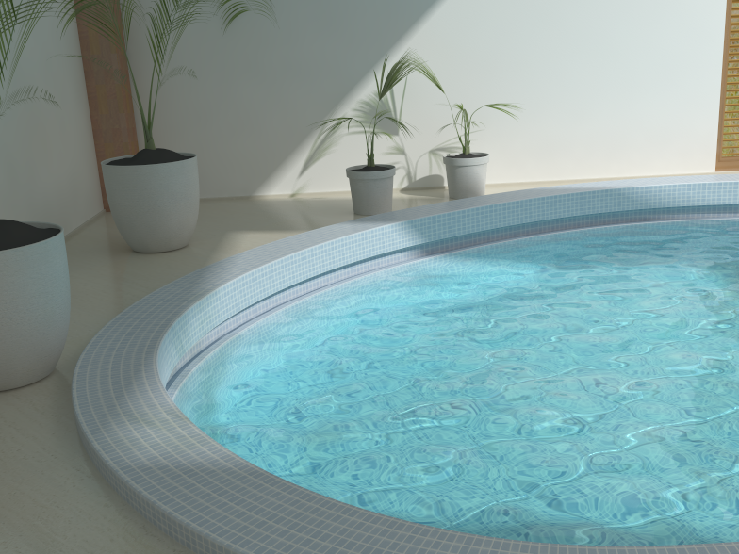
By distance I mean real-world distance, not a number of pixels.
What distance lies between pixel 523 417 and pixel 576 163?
465cm

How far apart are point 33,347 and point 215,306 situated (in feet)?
4.15

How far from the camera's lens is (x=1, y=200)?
548 centimetres

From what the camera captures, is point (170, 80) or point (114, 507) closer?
point (114, 507)

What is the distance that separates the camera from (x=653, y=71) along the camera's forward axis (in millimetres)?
7634

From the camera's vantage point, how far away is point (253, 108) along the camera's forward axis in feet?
25.2

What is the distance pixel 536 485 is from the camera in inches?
124

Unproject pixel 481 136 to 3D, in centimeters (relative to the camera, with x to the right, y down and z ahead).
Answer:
(104, -131, 778)

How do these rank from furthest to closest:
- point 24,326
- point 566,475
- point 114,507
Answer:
1. point 24,326
2. point 566,475
3. point 114,507

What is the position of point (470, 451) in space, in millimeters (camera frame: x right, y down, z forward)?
(420, 725, 3447)

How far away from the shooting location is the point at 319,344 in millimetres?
4769

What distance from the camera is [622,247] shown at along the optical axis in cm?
649

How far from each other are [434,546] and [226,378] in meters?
2.31

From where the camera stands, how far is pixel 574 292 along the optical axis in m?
5.44

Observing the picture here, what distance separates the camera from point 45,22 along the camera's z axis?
6439mm

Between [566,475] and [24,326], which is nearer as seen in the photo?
[566,475]

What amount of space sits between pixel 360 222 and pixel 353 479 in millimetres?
3194

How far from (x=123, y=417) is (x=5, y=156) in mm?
3122

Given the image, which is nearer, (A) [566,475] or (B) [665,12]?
(A) [566,475]

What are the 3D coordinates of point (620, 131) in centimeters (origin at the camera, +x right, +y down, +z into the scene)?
(236, -137, 779)

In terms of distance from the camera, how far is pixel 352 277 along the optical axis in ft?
19.8

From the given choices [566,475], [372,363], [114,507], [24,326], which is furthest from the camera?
[372,363]

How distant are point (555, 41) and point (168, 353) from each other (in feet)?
16.6
